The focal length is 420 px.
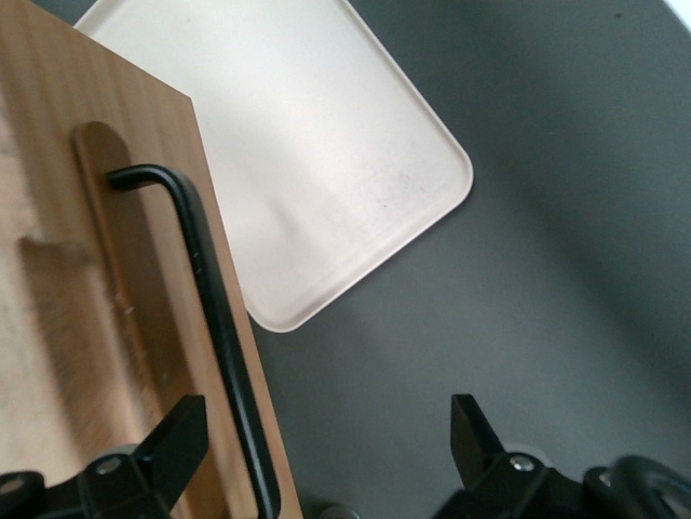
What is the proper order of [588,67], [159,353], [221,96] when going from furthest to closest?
[221,96], [588,67], [159,353]

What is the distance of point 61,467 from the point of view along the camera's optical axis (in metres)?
0.129

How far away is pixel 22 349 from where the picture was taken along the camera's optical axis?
0.426 ft

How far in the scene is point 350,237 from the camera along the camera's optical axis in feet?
1.389

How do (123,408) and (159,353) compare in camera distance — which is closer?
(123,408)

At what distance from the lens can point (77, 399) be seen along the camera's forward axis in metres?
0.135

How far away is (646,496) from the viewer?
8.3cm

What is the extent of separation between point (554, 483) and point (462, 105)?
36.4cm

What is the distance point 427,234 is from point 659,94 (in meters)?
0.240

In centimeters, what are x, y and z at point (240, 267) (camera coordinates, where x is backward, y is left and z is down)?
(-44.2, 11.7, 0.8)

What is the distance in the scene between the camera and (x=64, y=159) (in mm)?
152

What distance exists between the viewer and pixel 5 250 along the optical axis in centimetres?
13.0

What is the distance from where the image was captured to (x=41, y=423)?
0.427ft

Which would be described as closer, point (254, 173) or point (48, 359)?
point (48, 359)

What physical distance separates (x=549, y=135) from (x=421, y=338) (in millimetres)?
231

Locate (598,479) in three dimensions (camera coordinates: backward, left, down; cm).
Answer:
(-9.0, -5.4, 4.8)

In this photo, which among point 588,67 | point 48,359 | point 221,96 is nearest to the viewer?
point 48,359

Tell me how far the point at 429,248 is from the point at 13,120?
0.339 meters

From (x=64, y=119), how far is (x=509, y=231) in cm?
36.1

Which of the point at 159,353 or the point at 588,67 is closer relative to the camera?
the point at 159,353

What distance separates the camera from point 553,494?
3.54 inches

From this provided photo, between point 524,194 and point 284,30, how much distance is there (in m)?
0.281

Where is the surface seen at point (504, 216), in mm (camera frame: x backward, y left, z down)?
(-402, -149, -42)
